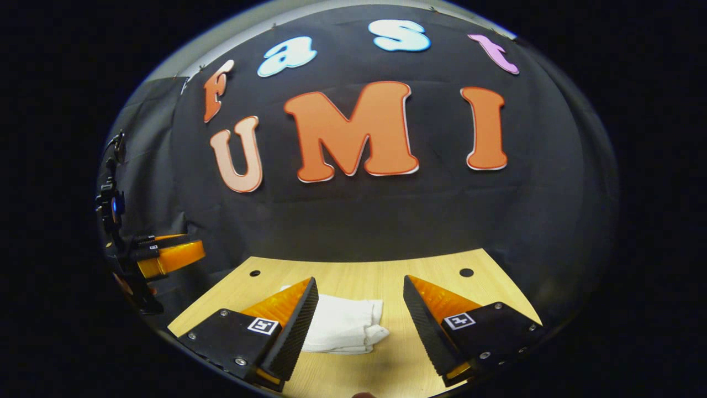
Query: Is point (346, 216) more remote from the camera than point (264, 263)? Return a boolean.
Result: false
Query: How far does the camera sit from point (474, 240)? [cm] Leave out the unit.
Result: 57.7
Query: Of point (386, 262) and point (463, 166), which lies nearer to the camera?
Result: point (463, 166)
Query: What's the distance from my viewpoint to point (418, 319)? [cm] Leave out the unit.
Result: 9.1
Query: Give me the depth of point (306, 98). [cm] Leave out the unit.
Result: 41.7
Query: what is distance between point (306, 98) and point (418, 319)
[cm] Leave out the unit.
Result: 57.4
